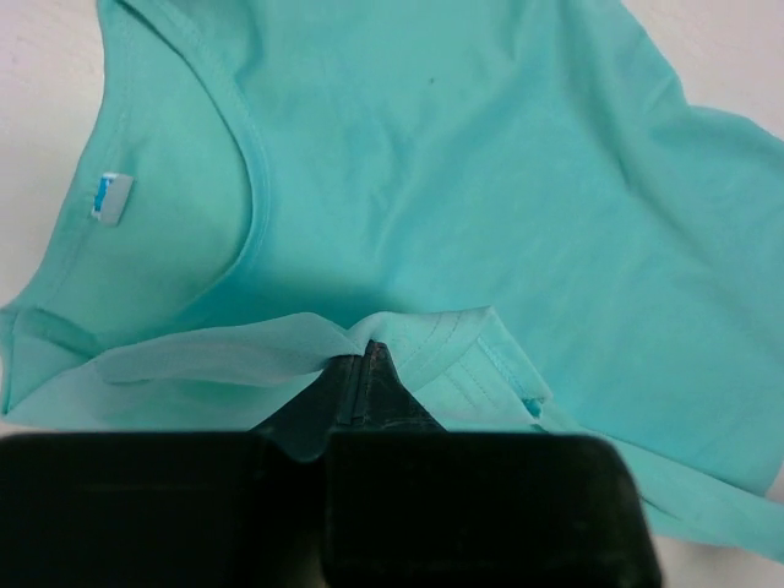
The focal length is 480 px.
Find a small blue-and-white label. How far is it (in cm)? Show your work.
Position in the image: (112, 200)
Edge pixels: (103, 224), (118, 173)
Size in pixels = sqrt((118 - 103)^2 + (224 - 173)^2) = 53 px
True size ≈ 2.7 cm
Distance from the camera = focal length * true size / size in pixels = 480 * 2.7 / 53 = 24.5 cm
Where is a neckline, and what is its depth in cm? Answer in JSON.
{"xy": [256, 210], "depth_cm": 26.0}
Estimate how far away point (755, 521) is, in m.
0.408
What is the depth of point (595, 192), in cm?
31.5
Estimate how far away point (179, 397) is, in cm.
26.9
